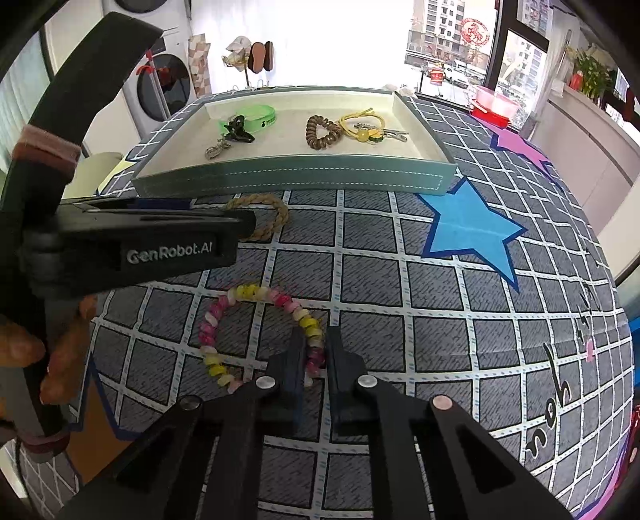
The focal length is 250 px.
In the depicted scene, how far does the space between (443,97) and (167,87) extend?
6.608 ft

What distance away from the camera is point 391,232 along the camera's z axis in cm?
16.8

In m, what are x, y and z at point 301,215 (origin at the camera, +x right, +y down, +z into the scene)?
(-0.009, -0.043, 0.179)

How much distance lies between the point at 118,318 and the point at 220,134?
0.244 meters

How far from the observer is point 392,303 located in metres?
0.139

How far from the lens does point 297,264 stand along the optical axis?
15.5 centimetres

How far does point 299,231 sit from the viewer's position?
170 millimetres

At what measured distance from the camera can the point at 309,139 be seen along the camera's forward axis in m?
0.220

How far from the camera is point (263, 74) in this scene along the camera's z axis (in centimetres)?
136.8

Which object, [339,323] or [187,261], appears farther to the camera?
[339,323]

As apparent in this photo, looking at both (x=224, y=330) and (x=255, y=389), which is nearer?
(x=255, y=389)

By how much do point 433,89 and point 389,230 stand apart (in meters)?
2.025

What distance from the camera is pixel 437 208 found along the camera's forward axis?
18.2 cm

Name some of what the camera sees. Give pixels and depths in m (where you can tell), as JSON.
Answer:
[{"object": "pink-and-yellow bead bracelet", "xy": [256, 332]}, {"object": "cream-lined teal tray", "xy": [291, 180], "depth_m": 0.184}, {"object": "tan braided rope ring", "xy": [260, 218]}, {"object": "blue star", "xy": [472, 228], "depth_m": 0.172}, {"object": "purple star", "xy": [520, 147]}, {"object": "red basin", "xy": [494, 104]}]

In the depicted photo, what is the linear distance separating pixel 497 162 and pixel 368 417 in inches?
13.51

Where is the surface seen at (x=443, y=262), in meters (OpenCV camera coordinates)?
(0.091, -0.007, 0.154)

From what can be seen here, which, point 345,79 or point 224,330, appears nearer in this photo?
point 224,330

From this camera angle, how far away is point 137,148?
280 millimetres
